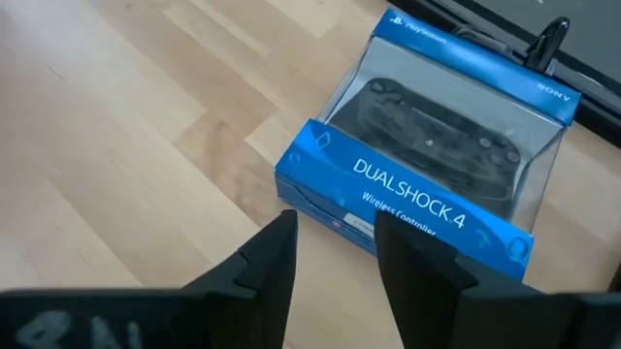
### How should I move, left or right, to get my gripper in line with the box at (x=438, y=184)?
right

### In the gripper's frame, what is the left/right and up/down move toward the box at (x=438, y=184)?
right: 0.084 m, down: 0.032 m

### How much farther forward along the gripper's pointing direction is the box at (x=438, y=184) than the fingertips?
0.117 m

